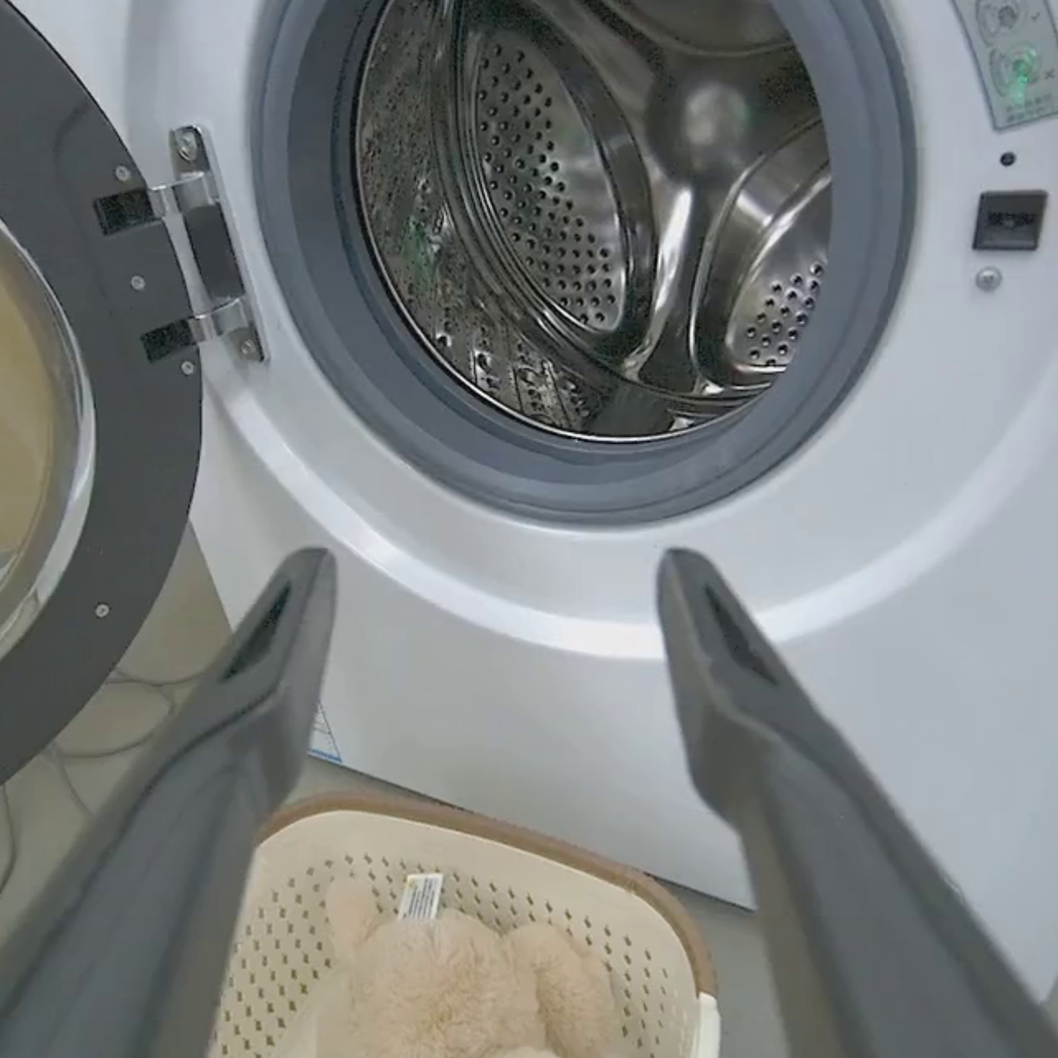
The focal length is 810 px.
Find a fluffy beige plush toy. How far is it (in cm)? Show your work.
Pixel: (466, 1019)
Edges: (332, 1004), (611, 1004)
Span in the image = 611 − 332 = 279 px
True span ≈ 16.3 cm
Distance = focal length × true span / span in the image = 810 × 16.3 / 279 = 47.3 cm
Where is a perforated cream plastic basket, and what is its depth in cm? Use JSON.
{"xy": [519, 878], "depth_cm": 50.1}
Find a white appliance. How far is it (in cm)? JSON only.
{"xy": [966, 495], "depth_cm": 35.6}
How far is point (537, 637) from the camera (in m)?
0.515
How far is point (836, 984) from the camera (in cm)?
6.2
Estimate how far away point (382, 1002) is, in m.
0.444
